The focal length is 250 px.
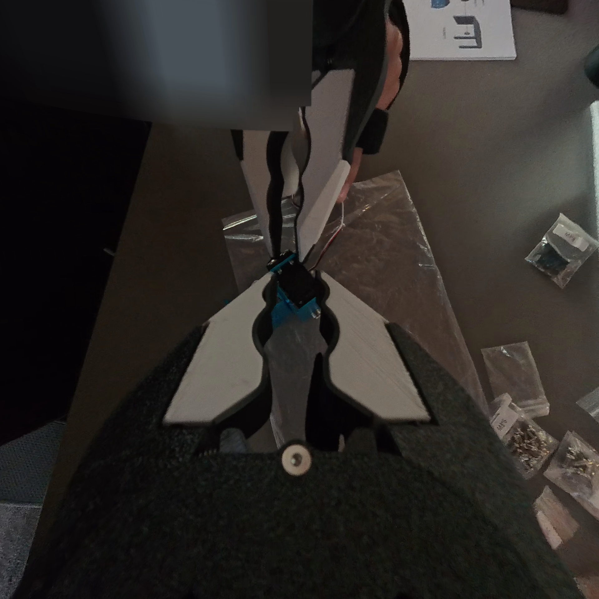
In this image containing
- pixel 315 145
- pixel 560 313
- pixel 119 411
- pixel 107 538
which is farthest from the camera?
pixel 560 313

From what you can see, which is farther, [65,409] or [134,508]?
[65,409]

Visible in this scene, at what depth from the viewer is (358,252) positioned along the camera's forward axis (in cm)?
22.9

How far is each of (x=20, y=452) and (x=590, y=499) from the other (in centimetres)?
53.7

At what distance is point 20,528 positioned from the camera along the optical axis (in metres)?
0.85

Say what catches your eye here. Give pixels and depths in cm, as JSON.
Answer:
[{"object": "black servo", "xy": [296, 288], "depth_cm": 16.4}, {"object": "printed sheet", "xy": [460, 29], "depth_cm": 26.6}]

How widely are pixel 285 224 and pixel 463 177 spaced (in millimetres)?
176

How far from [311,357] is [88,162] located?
0.780ft

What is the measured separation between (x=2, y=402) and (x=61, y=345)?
54mm

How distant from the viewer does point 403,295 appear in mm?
222

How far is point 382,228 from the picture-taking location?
0.23m

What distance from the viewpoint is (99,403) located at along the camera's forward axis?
208 mm

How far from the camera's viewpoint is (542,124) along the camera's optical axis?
0.25 metres

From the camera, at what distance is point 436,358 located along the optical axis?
212mm

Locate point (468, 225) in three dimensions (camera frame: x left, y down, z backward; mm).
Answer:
(-156, -68, -232)

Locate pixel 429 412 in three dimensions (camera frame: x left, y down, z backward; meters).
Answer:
(-0.033, 0.029, -0.064)

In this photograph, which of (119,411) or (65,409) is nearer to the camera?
(119,411)

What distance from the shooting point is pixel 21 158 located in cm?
15.8
